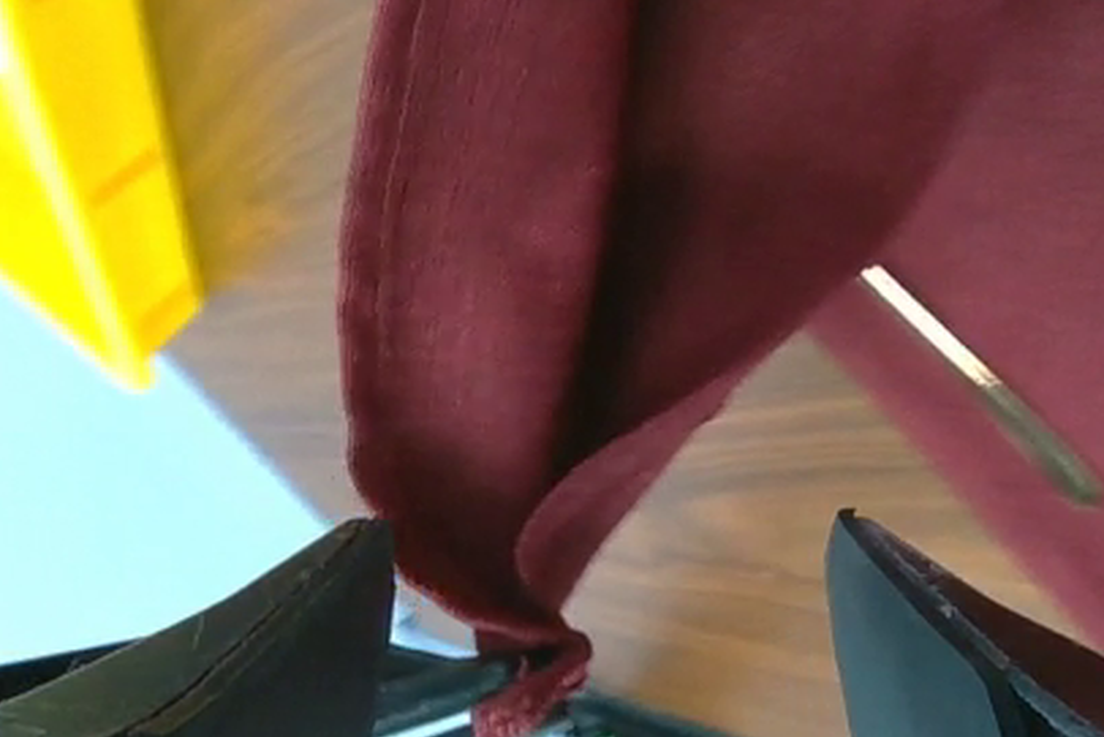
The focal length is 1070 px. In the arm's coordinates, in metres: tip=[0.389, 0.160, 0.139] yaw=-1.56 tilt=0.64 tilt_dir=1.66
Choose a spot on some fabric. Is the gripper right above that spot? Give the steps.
Fabric: at (1064, 28)
Going straight down, the gripper lands at: (989, 91)
Gap right in the picture ~ 0.009 m
Gap up in the picture ~ 0.018 m
Picture right, in the arm's axes = (cos(yaw), sin(yaw)) = (cos(-1.56), sin(-1.56)) = (0.011, -1.000)
Picture up, in the arm's axes = (-sin(yaw), cos(yaw)) = (1.000, 0.011)
Move = gap right * picture right + gap up * picture up = 0.009 * (0.011, -1.000) + 0.018 * (1.000, 0.011) = (0.018, -0.009) m
Target = tip + move = (0.389, 0.160) + (0.018, -0.009) = (0.407, 0.151) m
Length of the move = sqrt(0.018**2 + (-0.009)**2) = 0.02012 m
Lined up (within 0.02 m)? 0.02012 >= 0.02, so no
